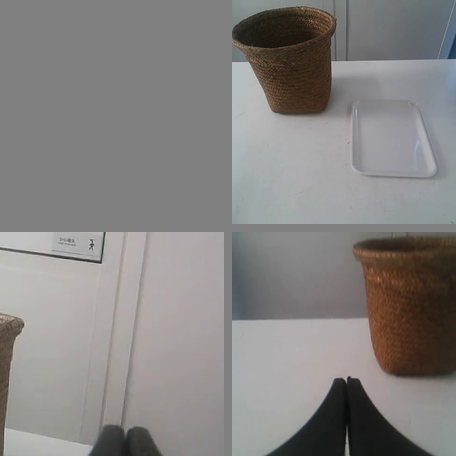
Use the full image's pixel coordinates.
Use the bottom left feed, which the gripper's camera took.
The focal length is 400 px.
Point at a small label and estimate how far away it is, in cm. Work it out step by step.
Location: (78, 243)
Opposite edges: (75, 257), (78, 233)
Apparent span = √((78 − 75)² + (257 − 233)²) = 24 px
Real span ≈ 6.7 cm
Distance = focal length × real span ÷ apparent span = 400 × 6.7 ÷ 24 = 111.7 cm
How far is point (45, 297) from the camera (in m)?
1.177
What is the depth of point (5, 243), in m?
1.195
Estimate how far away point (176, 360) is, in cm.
102.9
